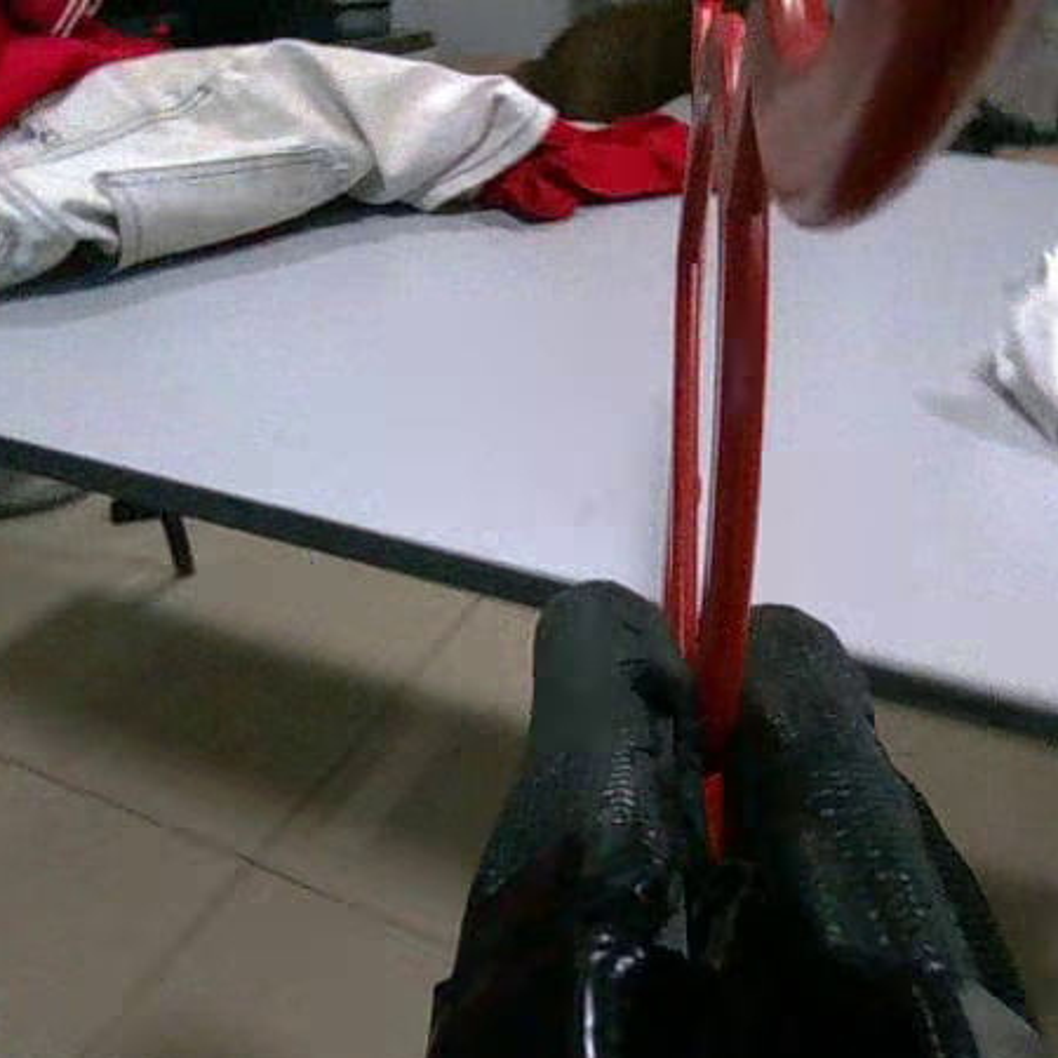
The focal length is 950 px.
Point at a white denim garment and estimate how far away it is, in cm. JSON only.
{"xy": [175, 151], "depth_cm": 49.2}
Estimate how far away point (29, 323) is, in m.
0.43
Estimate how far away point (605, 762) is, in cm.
6.4
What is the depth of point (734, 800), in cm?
7.0
